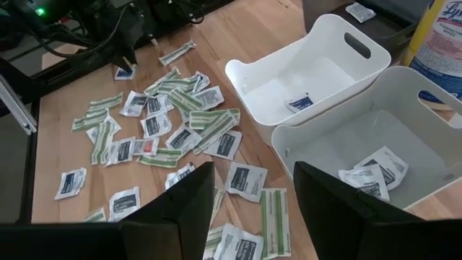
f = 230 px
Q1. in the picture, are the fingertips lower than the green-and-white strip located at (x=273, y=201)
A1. No.

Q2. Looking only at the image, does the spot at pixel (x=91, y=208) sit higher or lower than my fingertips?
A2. In the image, the spot at pixel (x=91, y=208) appears lower than the fingertips.

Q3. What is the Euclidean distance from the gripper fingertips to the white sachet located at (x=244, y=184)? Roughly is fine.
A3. I'd put it at 23 centimeters.

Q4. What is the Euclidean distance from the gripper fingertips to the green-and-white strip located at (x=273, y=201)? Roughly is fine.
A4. I'd put it at 22 centimeters.

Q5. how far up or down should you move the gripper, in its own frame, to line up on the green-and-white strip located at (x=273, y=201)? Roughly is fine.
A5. You'd move 14 centimeters down.

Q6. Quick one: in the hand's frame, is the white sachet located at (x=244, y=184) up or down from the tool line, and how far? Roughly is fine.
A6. Move 13 centimeters down.

